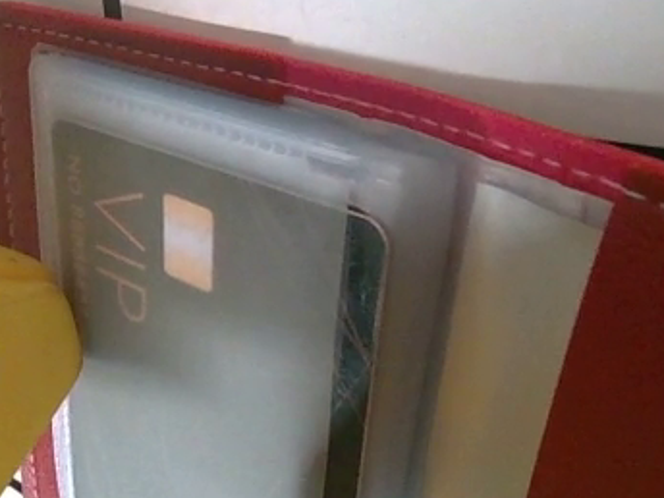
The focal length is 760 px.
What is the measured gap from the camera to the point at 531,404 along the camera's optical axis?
80 mm

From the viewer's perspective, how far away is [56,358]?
106mm

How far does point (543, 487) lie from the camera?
0.253ft

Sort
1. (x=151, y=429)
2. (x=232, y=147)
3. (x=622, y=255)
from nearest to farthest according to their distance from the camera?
(x=622, y=255) → (x=232, y=147) → (x=151, y=429)

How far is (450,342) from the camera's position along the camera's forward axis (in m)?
0.09

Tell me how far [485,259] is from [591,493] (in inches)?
0.97

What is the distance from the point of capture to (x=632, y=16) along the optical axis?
68mm

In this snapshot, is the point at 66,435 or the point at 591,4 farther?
the point at 66,435

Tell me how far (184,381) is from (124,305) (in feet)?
0.05

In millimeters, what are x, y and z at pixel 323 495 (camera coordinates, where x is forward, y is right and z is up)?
(93, -1, -30)

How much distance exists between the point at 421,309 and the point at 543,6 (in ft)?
0.10

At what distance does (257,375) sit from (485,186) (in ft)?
0.12

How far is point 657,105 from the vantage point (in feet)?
0.23

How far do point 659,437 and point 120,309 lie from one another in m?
0.07

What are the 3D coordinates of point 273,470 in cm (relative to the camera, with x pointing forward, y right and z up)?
(9.7, -0.8, -2.8)

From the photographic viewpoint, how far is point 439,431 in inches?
3.49

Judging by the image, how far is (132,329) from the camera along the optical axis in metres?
0.11

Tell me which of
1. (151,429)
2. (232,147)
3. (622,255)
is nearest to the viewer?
(622,255)

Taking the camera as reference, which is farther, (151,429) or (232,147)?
(151,429)

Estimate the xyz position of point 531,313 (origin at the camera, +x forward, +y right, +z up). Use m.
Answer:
(0.078, 0.020, -0.007)

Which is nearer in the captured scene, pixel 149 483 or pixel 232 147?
pixel 232 147

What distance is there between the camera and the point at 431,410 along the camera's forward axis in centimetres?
8.8
